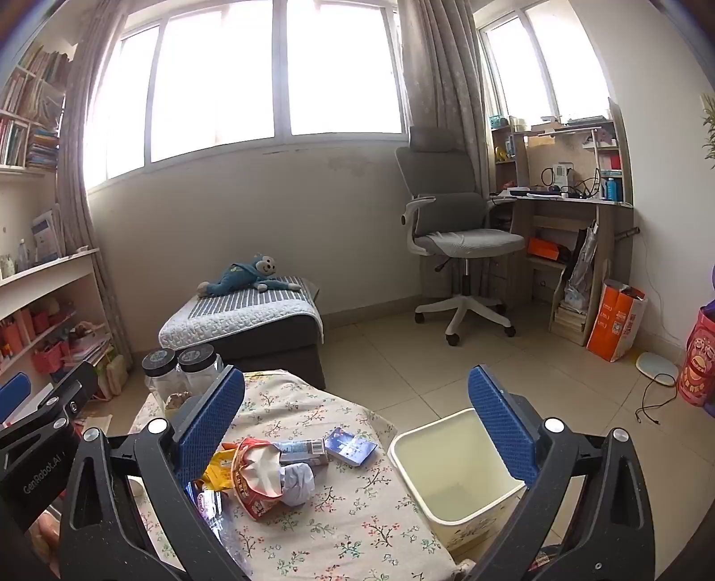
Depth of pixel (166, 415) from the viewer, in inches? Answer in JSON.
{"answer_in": 19.1}
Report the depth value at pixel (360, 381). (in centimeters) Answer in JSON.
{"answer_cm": 107.6}
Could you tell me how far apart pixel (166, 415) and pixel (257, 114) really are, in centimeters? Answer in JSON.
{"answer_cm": 142.1}
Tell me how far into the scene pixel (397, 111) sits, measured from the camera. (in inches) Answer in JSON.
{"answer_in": 55.8}
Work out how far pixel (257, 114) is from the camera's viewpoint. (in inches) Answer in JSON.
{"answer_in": 46.3}
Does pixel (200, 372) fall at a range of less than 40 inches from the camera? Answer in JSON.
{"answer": true}
